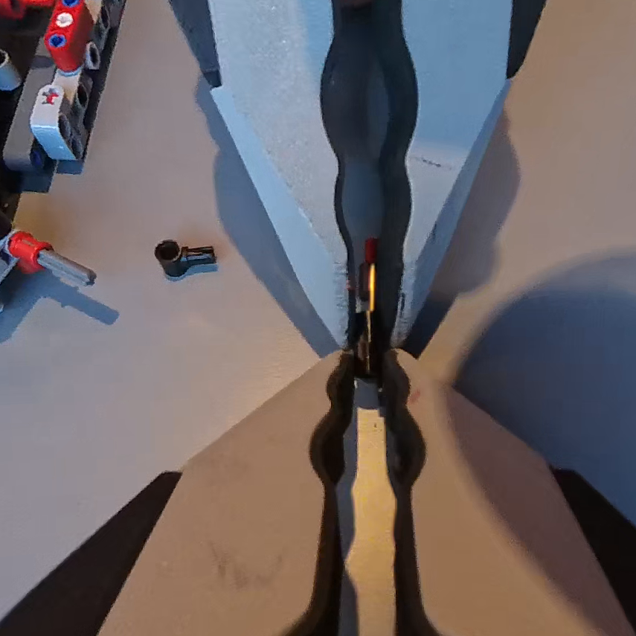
### Pixel (526, 161) is it farther from camera than pixel (158, 404)?
Yes.

### Which sits closer to the camera, pixel (155, 42) or pixel (14, 300), in this frame?
Pixel (14, 300).

### What is the Euclidean distance between pixel (111, 128) and pixel (629, 59) in centimetres?
17.3 centimetres.

### If I'm looking through this camera, how far away is pixel (629, 59) in centimetres?
21.0 centimetres.

### How far is pixel (111, 128) from where the picture was taken in centimetres?
21.1 centimetres.

### Tell me how far into the scene pixel (89, 288) sits, measured from the camera. Report lengths in centimetres.
18.4 centimetres.

